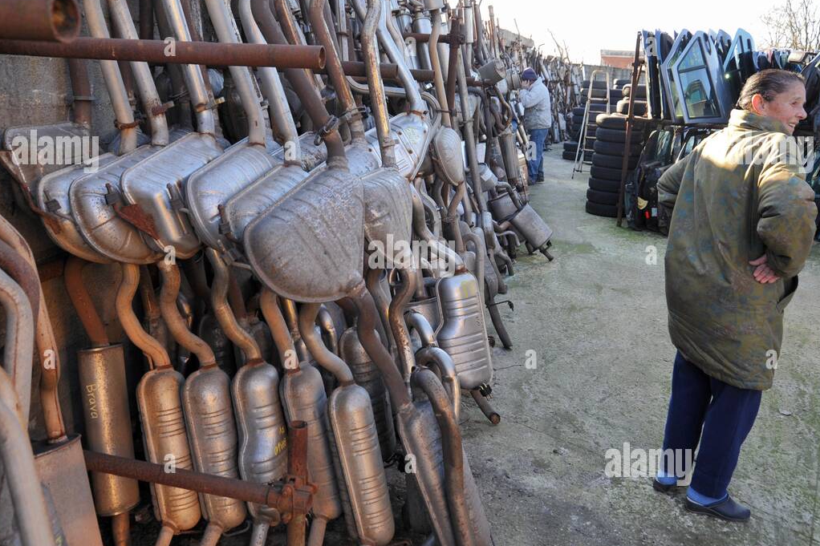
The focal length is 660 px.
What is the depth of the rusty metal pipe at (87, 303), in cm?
213.5
